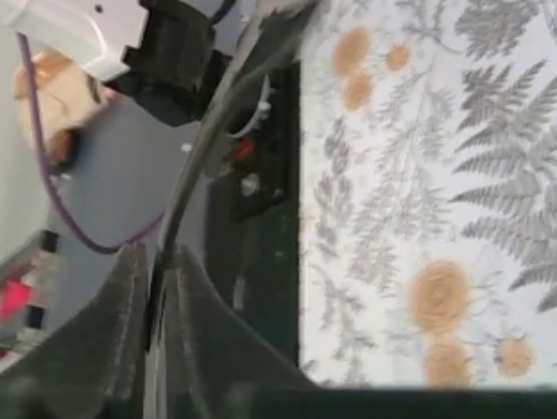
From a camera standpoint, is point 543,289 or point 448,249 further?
point 448,249

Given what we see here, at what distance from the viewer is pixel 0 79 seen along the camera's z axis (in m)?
2.558

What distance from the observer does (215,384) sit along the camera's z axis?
78mm

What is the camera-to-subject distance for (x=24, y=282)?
39.24 inches

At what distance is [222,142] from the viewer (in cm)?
63.6

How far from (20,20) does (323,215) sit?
0.253 meters

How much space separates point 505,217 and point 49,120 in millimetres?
811

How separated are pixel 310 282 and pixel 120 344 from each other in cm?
41.1

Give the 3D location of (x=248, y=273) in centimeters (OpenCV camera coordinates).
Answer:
(-2.5, 5.0, 56.3)

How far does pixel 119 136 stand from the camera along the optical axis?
0.888 meters

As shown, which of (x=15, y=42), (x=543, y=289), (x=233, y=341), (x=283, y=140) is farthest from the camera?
(x=15, y=42)

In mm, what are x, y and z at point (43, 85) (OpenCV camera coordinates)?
(-370, -196, 1064)

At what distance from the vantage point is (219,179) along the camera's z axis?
25.43 inches

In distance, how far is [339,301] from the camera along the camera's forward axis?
47.0 cm

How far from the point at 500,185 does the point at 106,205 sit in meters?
0.559

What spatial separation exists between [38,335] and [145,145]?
0.295m

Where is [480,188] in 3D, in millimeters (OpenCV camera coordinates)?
(110, -12, 409)

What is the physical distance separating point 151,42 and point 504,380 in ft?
1.060

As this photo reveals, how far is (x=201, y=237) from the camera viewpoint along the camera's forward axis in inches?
25.15

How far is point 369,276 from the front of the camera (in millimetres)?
457

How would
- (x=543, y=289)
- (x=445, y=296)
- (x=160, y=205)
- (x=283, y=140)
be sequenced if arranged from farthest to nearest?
(x=160, y=205), (x=283, y=140), (x=445, y=296), (x=543, y=289)

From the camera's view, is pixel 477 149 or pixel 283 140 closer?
pixel 477 149

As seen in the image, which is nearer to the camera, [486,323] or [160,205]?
[486,323]
